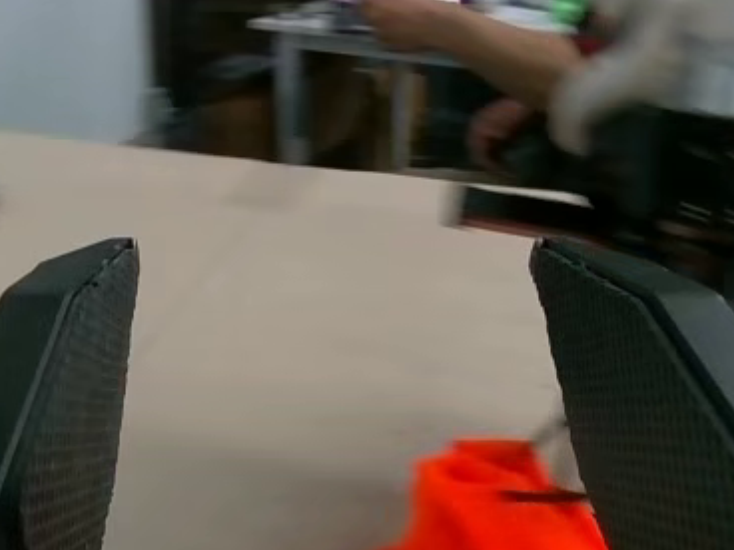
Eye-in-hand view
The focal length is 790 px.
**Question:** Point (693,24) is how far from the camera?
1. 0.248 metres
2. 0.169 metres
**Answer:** 2

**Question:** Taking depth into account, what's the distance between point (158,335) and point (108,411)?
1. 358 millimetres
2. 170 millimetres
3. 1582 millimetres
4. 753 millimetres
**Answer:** 1

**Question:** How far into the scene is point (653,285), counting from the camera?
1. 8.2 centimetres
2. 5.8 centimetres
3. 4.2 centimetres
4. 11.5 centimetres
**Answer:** 1

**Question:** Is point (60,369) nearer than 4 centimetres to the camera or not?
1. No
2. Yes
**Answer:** 1

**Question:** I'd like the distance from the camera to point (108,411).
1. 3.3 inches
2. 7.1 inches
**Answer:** 1

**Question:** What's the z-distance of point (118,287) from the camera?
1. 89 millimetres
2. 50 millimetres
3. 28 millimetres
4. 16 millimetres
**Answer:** 1

